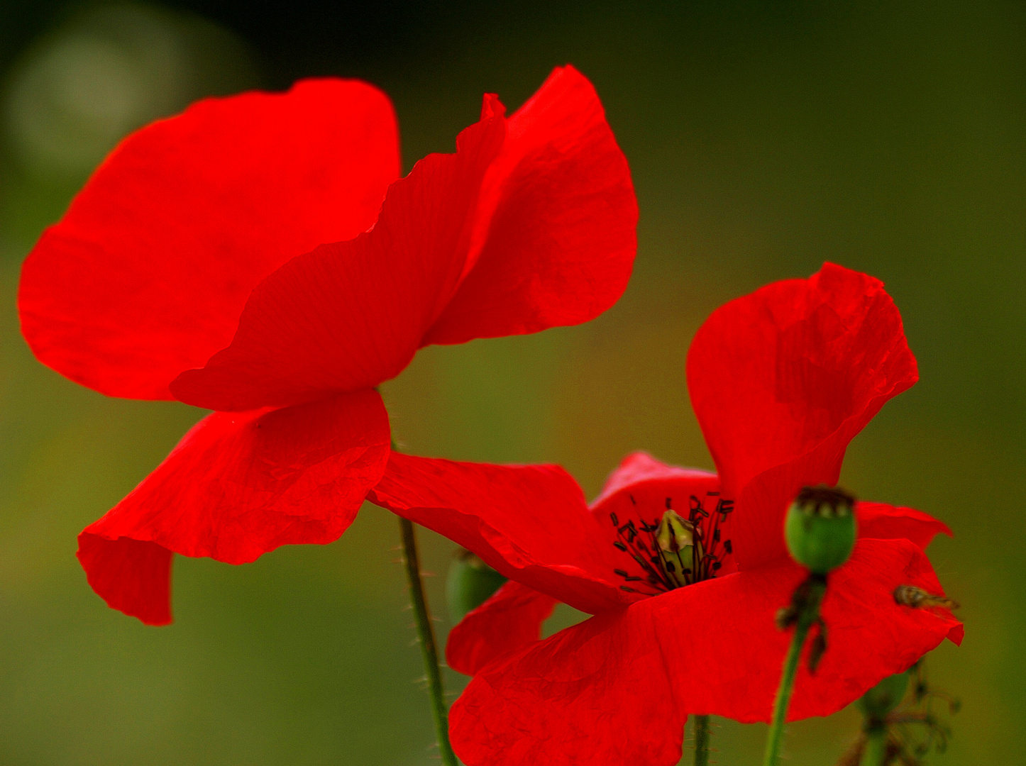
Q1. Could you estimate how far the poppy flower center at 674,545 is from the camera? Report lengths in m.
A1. Roughly 0.211 metres from the viewpoint.

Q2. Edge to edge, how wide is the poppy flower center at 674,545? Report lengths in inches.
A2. About 0.8 inches, judging by the image.

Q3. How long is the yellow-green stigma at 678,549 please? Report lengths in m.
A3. It measures roughly 0.011 metres.

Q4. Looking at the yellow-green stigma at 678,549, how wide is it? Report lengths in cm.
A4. It's about 0.6 centimetres across.

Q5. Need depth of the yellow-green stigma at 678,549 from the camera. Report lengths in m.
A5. About 0.211 metres.

